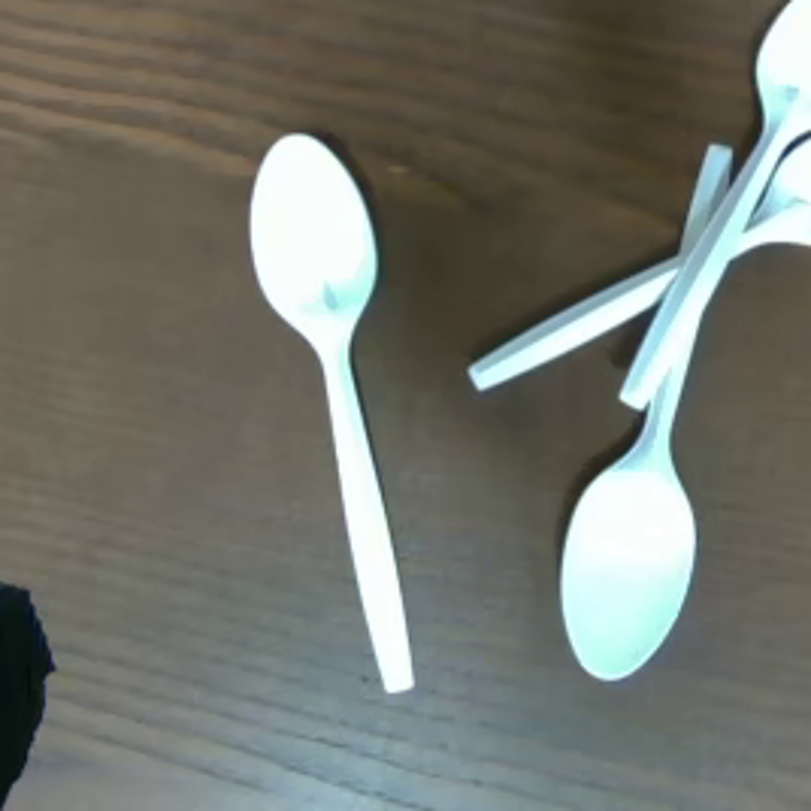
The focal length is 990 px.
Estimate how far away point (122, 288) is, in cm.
31.0
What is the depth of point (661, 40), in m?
0.33
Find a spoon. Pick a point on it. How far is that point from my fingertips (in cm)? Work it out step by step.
Where the fingertips would meet: at (479, 641), depth ~ 9.5 cm
Spoon: at (313, 240), depth ~ 30.2 cm
Forward = object depth - fingertip depth = 30.2 - 9.5 = 20.7 cm
Right of the fingertips ~ -5.3 cm
Down from the fingertips ~ -5.0 cm
Total distance = sqrt(forward**2 + right**2 + down**2) = sqrt(20.7**2 + (-5.3)**2 + (-5.0)**2) = 21.9 cm
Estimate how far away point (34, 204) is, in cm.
31.6
